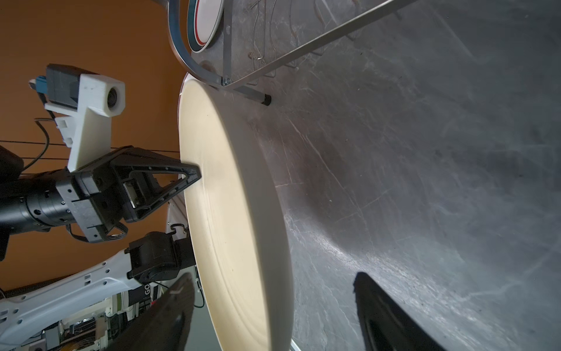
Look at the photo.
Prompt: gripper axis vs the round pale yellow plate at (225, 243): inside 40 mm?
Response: no

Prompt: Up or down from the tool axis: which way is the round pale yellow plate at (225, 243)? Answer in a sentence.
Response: In gripper coordinates, pointing straight at the round pale yellow plate at (225, 243) requires the gripper to move down.

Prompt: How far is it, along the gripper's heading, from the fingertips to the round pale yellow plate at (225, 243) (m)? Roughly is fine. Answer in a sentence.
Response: Projected onto the approach axis, the distance from the fingertips to the round pale yellow plate at (225, 243) comes to 0.10 m.

